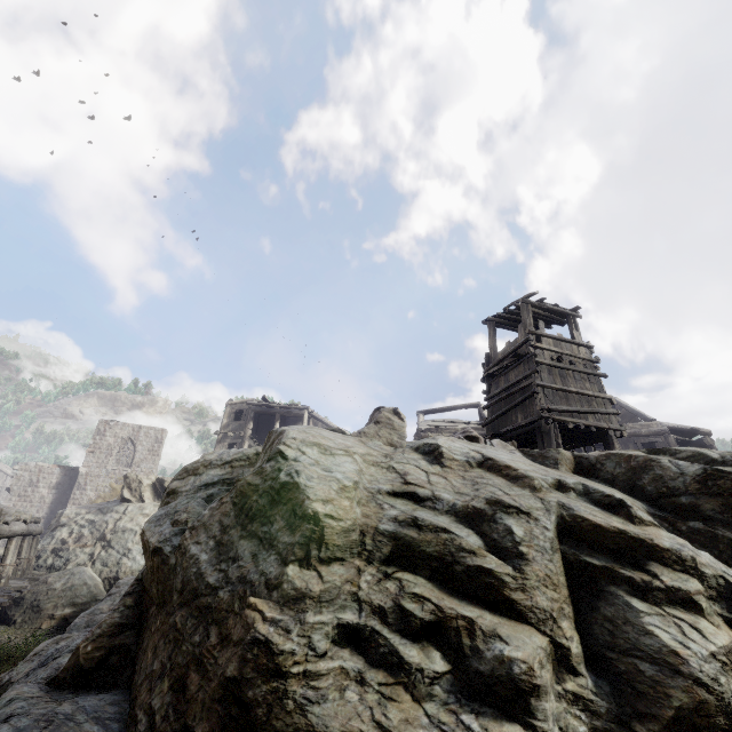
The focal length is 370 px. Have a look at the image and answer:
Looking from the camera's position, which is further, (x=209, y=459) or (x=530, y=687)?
(x=209, y=459)

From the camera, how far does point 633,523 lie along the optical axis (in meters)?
4.07

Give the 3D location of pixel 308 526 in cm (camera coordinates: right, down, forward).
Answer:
(-52, 146, 332)

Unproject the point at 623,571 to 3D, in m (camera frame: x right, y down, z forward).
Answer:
(2.63, 2.09, 3.73)

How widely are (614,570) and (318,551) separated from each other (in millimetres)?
3036

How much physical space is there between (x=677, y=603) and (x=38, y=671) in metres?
9.43

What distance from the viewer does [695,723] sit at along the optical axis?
303cm

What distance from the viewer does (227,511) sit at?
424cm

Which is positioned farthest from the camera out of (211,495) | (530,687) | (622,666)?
(211,495)

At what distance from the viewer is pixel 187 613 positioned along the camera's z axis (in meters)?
3.79

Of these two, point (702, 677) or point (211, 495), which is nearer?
point (702, 677)

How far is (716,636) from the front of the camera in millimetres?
3277

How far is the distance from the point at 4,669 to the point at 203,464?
13512 millimetres

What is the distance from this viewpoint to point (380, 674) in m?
2.97

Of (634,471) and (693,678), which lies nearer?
(693,678)

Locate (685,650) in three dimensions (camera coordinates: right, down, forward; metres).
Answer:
(2.73, 2.43, 3.13)

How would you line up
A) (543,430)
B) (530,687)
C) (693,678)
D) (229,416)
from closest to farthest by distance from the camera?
(530,687) < (693,678) < (543,430) < (229,416)

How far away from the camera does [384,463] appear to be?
15.7 feet

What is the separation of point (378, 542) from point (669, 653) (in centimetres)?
263

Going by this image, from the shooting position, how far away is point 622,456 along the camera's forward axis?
18.5 ft

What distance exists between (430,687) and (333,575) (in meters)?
1.12

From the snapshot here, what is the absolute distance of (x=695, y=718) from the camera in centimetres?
301

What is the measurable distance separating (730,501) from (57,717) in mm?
8217
